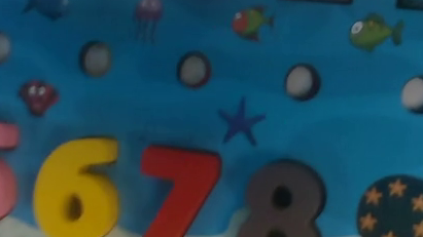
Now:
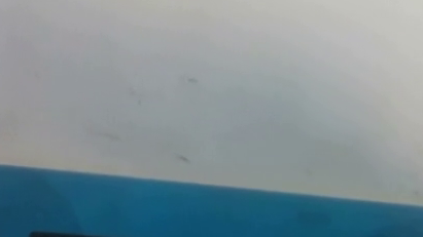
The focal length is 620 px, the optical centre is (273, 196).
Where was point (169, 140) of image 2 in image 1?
out of view
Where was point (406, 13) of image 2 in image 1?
out of view
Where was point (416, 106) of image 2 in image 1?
out of view
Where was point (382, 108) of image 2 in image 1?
out of view
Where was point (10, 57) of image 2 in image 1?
out of view
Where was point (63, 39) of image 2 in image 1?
out of view
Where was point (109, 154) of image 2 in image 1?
out of view
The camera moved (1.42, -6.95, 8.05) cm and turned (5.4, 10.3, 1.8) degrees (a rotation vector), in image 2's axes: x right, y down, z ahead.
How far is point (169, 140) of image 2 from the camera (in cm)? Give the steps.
Same point in image 1: out of view, so can't triangulate
Estimated depth ≈ 13.9 cm
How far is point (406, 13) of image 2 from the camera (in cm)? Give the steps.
Same point in image 1: out of view, so can't triangulate
Estimated depth ≈ 13.7 cm
